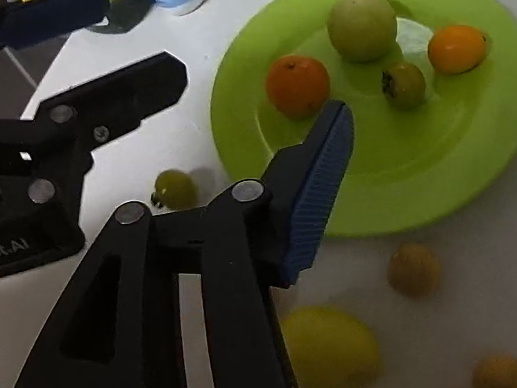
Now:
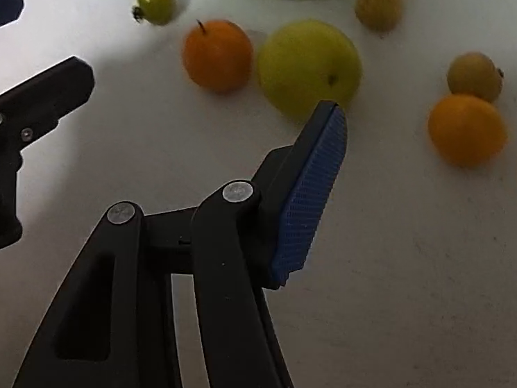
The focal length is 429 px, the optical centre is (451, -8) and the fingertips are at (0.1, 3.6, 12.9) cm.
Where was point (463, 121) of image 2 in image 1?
out of view
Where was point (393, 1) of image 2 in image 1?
[429, 269]
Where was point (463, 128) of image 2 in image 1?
out of view
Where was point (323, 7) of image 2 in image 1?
[353, 255]
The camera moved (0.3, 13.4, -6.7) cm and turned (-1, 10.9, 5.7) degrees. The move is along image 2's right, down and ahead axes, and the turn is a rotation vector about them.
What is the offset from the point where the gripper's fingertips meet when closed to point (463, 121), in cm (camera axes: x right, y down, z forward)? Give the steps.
Match in image 1: out of view, so can't triangulate
Estimated depth ~ 17.9 cm
Right of the camera ~ 0.5 cm
Down from the camera ~ 5.6 cm
Offset = (right, down, depth) - fingertips = (0.5, 5.6, 17.9) - (0.1, 3.6, 12.9) = (0.4, 2.0, 5.0) cm
Between the fingers? no
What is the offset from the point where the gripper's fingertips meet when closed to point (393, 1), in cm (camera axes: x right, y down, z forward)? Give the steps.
Match in image 1: (429, 269)
Lens distortion: too large to triangulate
Estimated depth ~ 24.3 cm
Right of the camera = (x - centre x) * depth / focal length = (393 - 451) * 24.3 / 429 = -3.3 cm
Down from the camera = (y - centre y) * depth / focal length = (1 - (-8)) * 24.3 / 429 = 0.5 cm
Offset = (right, down, depth) - fingertips = (-3.3, 0.5, 24.3) - (0.1, 3.6, 12.9) = (-3.4, -3.1, 11.4) cm
Between the fingers? no
